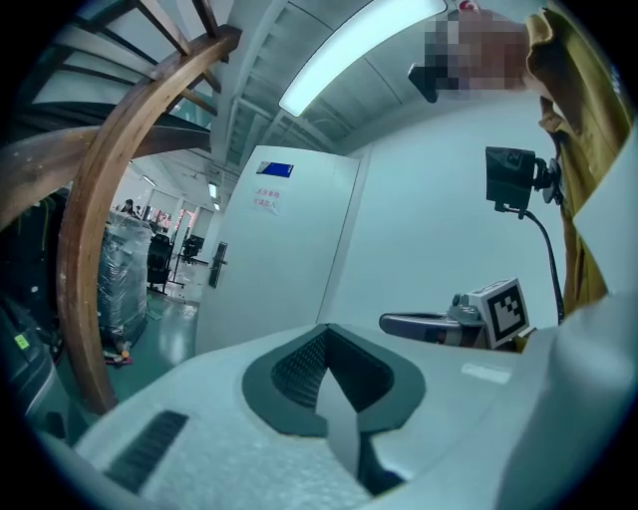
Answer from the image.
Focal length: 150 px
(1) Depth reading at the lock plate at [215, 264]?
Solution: 95.1 cm
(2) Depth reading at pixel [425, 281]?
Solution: 49.9 cm
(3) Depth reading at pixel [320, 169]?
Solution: 98.9 cm
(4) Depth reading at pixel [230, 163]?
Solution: 196.3 cm
